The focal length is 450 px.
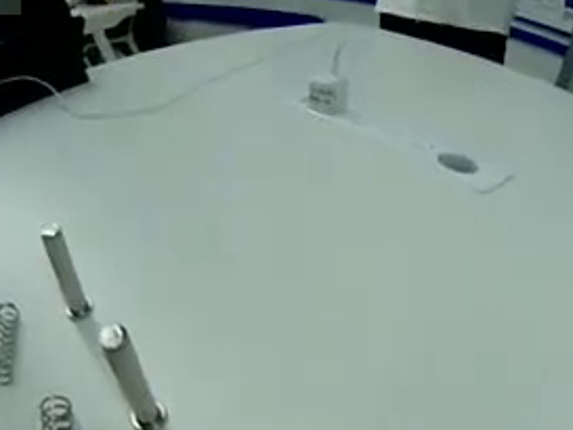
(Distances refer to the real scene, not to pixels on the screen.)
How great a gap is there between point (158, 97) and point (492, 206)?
434 mm

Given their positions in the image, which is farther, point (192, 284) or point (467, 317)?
point (192, 284)

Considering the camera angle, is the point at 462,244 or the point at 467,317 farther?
the point at 462,244

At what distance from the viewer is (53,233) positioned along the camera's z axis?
205 mm

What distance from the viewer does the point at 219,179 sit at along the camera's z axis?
14.34 inches

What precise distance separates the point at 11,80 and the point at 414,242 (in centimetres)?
64.0

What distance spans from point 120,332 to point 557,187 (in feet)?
1.338

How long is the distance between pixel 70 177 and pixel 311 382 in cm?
30.9

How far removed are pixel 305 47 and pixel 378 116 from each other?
39.9cm

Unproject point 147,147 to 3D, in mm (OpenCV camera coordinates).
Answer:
(-137, -70, 425)

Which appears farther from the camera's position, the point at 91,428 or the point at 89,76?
the point at 89,76

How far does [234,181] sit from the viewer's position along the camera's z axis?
362 millimetres

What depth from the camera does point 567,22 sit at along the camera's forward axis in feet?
5.162

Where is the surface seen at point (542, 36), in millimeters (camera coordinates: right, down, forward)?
(1153, -895, 1704)

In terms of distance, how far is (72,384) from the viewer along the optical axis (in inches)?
7.61

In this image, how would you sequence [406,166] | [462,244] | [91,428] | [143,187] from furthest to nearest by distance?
[406,166]
[143,187]
[462,244]
[91,428]

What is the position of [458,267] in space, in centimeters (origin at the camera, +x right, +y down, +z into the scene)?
(11.2, 3.2, 27.1)

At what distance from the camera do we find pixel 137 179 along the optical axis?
0.370 metres

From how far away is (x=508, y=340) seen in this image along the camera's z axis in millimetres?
218

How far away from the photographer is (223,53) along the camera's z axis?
78.2 centimetres

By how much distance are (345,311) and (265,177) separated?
0.163 meters

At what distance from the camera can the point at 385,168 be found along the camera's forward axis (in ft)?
1.263

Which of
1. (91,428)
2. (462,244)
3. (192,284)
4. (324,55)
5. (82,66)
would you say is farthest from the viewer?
(324,55)
